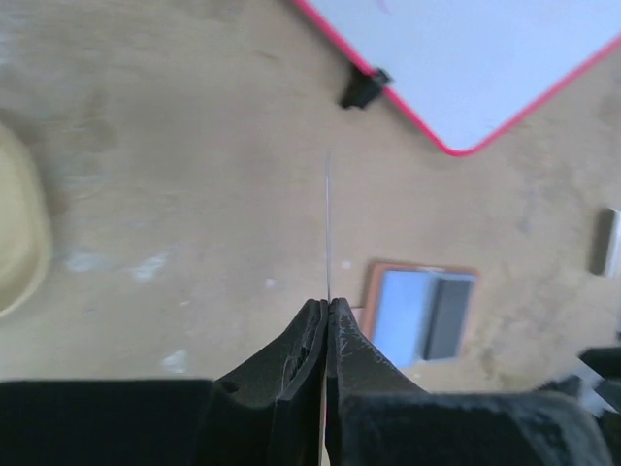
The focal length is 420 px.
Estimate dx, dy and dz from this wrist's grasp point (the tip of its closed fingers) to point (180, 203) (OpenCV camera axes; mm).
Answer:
(-90, -46, 131)

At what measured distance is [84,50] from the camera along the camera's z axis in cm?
24.0

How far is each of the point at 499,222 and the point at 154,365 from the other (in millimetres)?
379

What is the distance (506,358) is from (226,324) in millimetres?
391

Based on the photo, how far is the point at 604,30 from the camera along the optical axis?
0.913 feet

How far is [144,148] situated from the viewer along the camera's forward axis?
263 millimetres

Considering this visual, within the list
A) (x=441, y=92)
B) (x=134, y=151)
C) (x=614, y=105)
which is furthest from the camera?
(x=614, y=105)

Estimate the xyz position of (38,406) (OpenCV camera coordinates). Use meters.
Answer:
(-0.021, 0.013, 0.034)

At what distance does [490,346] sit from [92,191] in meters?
0.455

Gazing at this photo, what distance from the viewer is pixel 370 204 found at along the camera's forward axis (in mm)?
360

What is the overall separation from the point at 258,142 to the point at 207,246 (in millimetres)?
81

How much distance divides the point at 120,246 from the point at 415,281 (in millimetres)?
253

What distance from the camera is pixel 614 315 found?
688 mm

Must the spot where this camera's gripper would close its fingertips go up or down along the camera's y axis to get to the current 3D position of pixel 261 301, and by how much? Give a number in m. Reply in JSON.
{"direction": "down", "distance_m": 0.026}

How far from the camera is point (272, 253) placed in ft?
1.047

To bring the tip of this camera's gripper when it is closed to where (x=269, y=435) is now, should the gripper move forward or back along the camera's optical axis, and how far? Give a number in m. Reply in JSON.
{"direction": "back", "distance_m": 0.101}

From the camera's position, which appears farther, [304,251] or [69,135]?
[304,251]

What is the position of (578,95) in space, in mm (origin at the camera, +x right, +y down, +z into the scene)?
(349, -179, 508)

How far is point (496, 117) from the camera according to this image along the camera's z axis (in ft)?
1.065

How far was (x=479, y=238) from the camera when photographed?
447mm

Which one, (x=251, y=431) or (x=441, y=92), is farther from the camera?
(x=441, y=92)

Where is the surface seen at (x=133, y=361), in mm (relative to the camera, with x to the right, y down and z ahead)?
(-114, 84, 281)

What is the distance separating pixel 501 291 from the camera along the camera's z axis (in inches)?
19.22

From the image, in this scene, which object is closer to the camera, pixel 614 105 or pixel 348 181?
pixel 348 181

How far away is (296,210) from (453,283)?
0.197m

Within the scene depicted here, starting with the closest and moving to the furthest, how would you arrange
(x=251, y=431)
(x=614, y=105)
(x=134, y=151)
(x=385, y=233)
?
(x=251, y=431) < (x=134, y=151) < (x=385, y=233) < (x=614, y=105)

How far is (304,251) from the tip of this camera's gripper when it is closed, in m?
0.187
